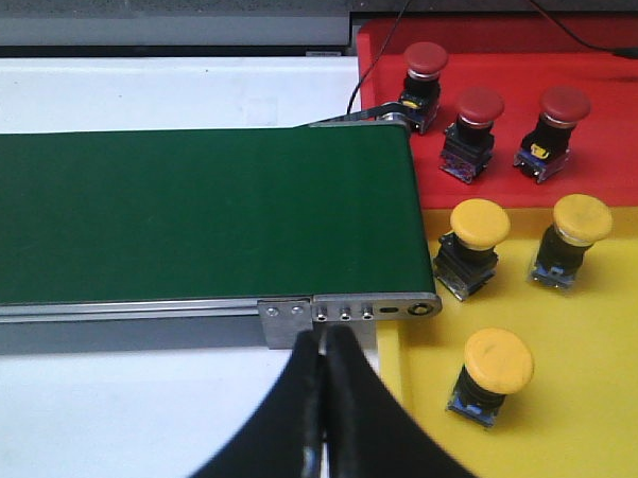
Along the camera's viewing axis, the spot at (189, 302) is 32.1 cm out.
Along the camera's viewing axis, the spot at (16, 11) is 52.4 cm out.
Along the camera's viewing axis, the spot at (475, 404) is 31.6 cm out.
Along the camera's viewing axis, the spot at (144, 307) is 32.2 cm out.
